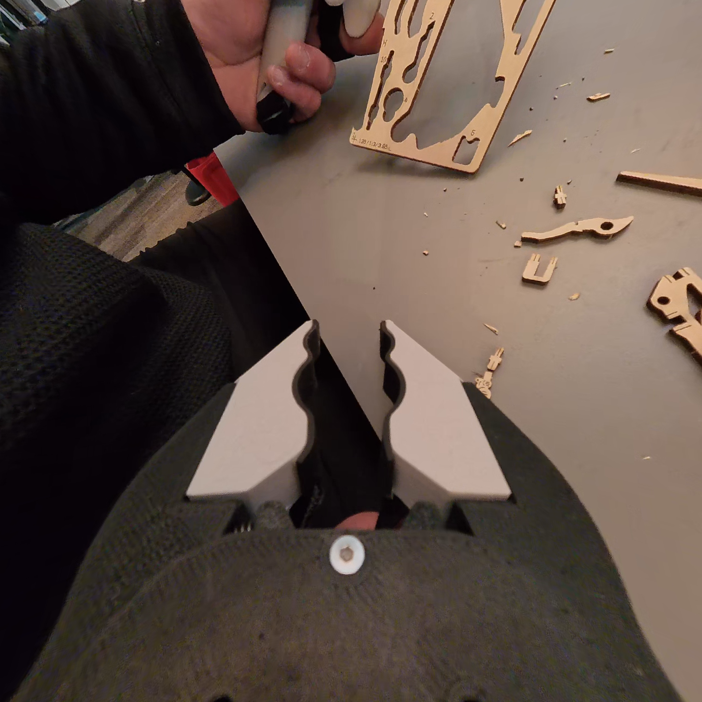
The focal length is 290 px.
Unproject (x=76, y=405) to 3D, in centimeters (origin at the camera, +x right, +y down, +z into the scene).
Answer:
(-12.2, 2.4, 13.0)

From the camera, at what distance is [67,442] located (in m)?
0.13

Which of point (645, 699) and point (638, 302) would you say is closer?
point (645, 699)

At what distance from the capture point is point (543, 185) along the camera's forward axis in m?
0.15

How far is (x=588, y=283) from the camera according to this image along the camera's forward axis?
128mm

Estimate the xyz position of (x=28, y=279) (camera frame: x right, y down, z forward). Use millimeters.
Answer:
(-157, -35, 144)

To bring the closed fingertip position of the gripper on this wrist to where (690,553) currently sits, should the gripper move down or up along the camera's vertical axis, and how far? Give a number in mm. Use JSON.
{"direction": "down", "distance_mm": 78}

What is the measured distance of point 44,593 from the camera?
11.5 centimetres

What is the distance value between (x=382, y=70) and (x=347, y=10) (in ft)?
0.19

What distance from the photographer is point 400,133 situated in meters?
0.21

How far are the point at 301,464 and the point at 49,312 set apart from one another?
0.15 metres

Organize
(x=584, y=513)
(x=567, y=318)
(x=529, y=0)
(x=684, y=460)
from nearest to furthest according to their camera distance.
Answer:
(x=584, y=513), (x=684, y=460), (x=567, y=318), (x=529, y=0)

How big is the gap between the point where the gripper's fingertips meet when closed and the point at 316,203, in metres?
0.12

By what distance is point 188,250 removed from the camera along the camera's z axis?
0.941 ft

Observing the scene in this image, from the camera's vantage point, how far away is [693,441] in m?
0.10

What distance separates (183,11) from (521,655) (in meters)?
0.35

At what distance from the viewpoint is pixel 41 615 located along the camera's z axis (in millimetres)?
115

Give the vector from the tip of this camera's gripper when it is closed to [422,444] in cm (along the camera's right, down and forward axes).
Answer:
(1.7, 3.8, -7.9)

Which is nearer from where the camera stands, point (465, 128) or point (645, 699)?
point (645, 699)

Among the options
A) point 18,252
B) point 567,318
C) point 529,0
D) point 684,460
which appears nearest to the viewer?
point 684,460

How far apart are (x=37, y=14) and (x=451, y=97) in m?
1.75

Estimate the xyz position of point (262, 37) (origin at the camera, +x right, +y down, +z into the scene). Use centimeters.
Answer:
(-6.7, -23.7, 22.2)

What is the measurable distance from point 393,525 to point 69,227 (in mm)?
3282

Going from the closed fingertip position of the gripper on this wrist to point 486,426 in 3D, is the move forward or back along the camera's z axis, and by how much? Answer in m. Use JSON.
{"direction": "back", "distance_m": 0.074}

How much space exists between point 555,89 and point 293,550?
24.9 centimetres

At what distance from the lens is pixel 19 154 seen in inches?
8.74

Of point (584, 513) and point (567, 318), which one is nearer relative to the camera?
point (584, 513)
